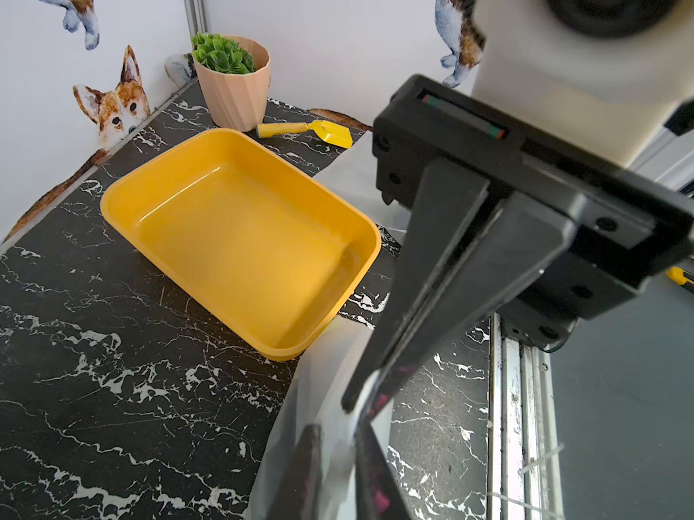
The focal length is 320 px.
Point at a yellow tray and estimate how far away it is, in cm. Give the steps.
Pixel: (253, 237)
Edge pixels: (156, 157), (340, 306)
Size in the image = sqrt((340 - 156)^2 + (306 - 157)^2) = 237 px
Real size ≈ 34.4 cm
Depth = focal length * real size / size in the image = 320 * 34.4 / 237 = 46.4 cm
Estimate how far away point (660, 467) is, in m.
0.432
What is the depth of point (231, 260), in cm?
48.3
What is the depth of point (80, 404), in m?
0.362
